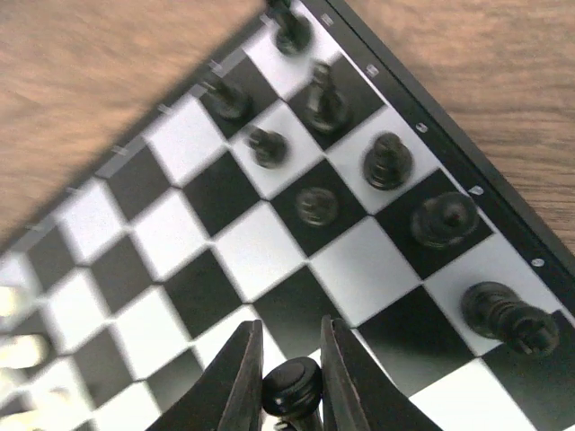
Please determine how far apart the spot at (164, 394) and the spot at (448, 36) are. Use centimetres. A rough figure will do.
About 20cm
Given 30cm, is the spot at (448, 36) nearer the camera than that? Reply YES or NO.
YES
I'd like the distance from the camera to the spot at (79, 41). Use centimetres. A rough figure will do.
About 21cm
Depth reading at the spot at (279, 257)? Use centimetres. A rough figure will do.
About 15cm
